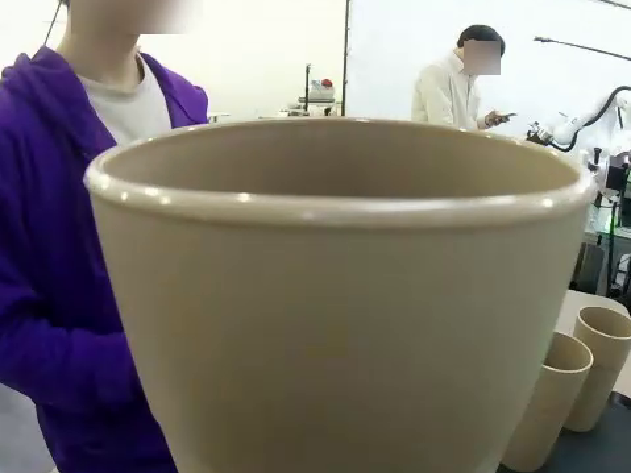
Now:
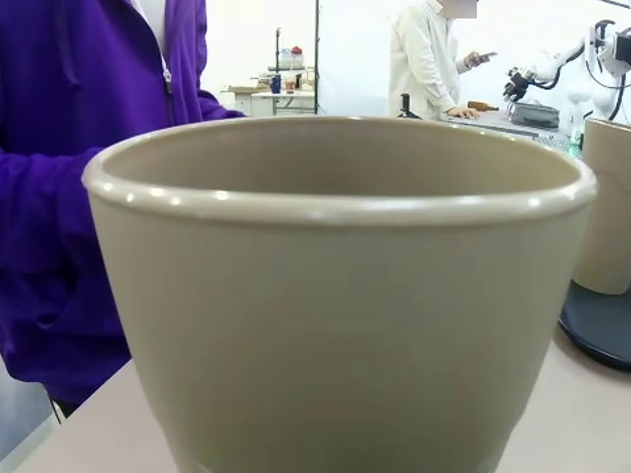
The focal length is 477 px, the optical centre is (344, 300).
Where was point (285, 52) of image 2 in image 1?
[315, 83]
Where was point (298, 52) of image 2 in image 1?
[328, 84]
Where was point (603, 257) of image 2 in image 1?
[518, 446]
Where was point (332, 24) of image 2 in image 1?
[360, 67]
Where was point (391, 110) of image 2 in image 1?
hidden
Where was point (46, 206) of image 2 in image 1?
[89, 376]
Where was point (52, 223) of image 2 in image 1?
[94, 387]
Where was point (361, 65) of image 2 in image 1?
[387, 110]
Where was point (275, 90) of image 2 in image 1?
hidden
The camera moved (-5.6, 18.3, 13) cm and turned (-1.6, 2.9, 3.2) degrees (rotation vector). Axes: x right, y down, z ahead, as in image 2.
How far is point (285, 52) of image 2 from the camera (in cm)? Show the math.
In image 1: (315, 83)
Lens distortion: too large to triangulate
Estimated depth: about 404.8 cm
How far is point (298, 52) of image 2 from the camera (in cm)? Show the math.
In image 1: (328, 84)
Lens distortion: too large to triangulate
Estimated depth: about 401.5 cm
